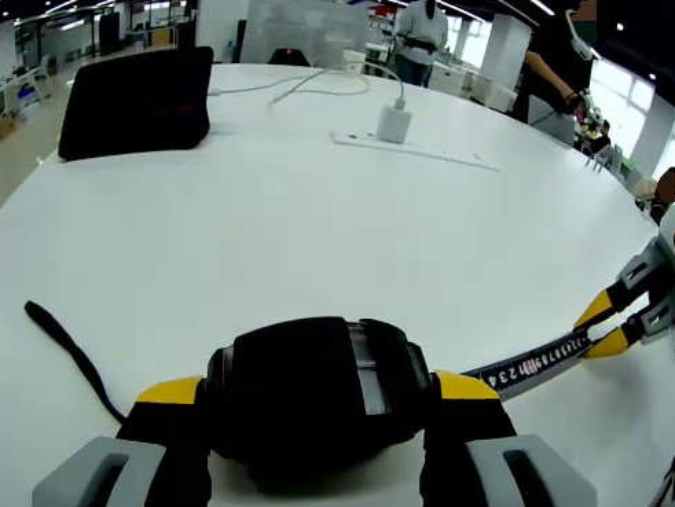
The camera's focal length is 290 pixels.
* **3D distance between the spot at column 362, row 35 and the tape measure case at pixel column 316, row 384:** 1148mm
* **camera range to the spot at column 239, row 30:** 3159mm
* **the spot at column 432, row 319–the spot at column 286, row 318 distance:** 107mm
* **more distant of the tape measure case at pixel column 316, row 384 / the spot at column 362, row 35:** the spot at column 362, row 35
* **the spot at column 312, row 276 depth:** 216mm
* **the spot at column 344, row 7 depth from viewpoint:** 782mm
